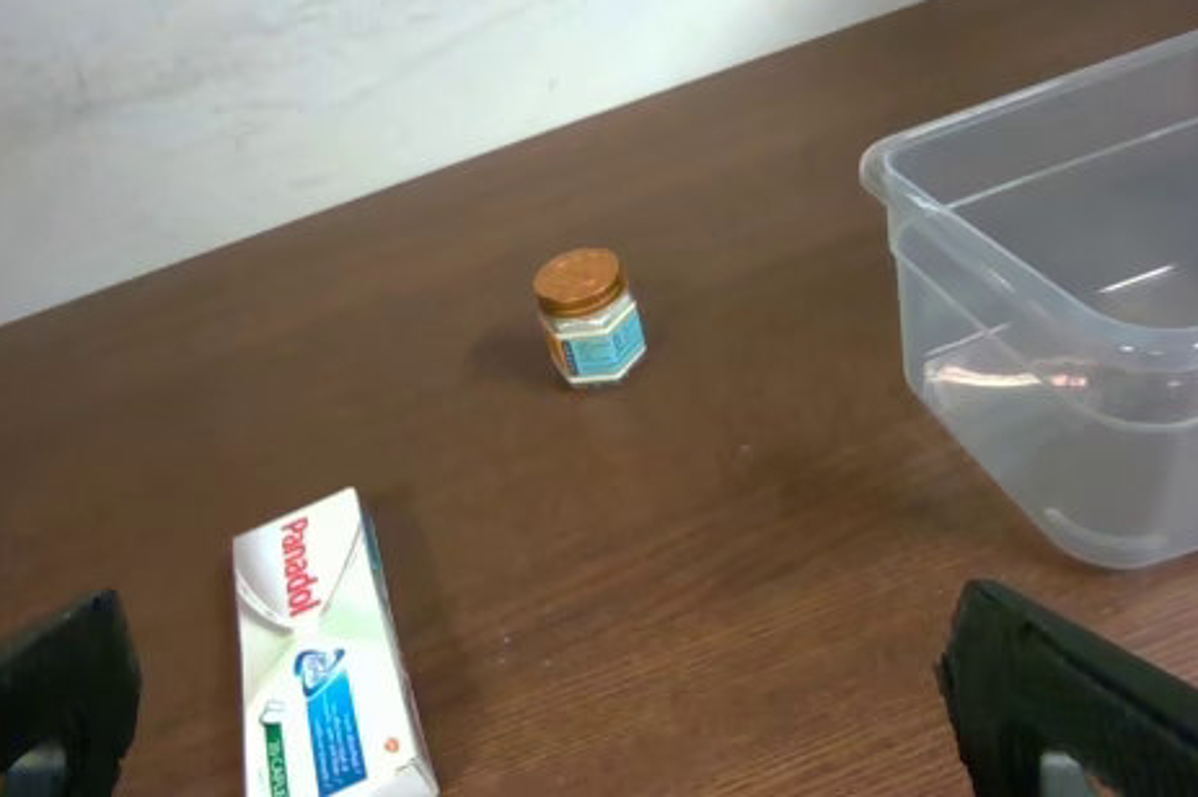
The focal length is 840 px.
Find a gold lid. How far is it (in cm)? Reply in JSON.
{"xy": [578, 280], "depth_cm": 36.8}
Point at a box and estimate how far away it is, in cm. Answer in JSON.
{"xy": [329, 723], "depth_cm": 24.7}
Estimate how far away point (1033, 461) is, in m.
0.25
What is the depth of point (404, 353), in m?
0.44
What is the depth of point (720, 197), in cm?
48.6
